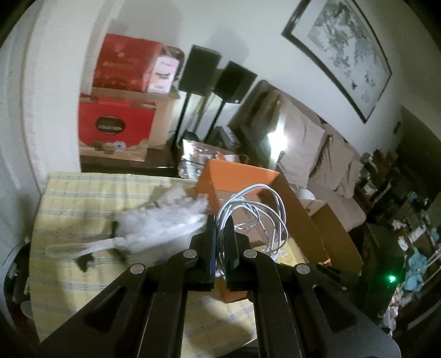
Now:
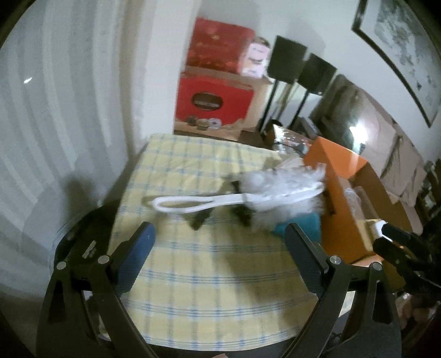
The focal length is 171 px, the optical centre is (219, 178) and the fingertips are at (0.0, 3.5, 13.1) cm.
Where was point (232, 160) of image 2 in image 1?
[118, 195]
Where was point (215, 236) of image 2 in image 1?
[102, 276]
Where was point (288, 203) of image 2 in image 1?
[163, 242]
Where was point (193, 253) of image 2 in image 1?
[85, 293]
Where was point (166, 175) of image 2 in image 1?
[59, 219]
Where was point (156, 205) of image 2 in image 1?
[47, 253]
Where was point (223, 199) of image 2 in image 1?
[96, 246]
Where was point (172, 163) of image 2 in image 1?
[64, 205]
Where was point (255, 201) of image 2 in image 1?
[126, 244]
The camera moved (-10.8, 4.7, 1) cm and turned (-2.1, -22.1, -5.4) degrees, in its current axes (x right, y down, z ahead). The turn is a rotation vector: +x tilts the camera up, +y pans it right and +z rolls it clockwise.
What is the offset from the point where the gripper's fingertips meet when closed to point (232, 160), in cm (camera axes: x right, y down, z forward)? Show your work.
In image 1: (118, 195)
Lens distortion: too large to triangulate
Depth by eye ~ 35.4 cm
Right of the camera ~ 2.8 cm
Down from the camera ~ -3.6 cm
From the fingertips = (right, down, depth) - fingertips = (2.8, -3.6, 35.4) - (0.0, 3.5, 13.1) = (2.8, -7.1, 22.3) cm
Between the fingers? no
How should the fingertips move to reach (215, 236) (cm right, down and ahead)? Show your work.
In image 1: (102, 276)
Lens distortion: too large to triangulate
Depth by eye ~ 23.7 cm
Right of the camera ~ -0.5 cm
Down from the camera ~ 8.5 cm
From the fingertips = (right, down, depth) - fingertips = (-0.5, 8.5, 23.7) - (0.0, 3.5, 13.1) = (-0.5, 5.0, 10.6) cm
Between the fingers? no
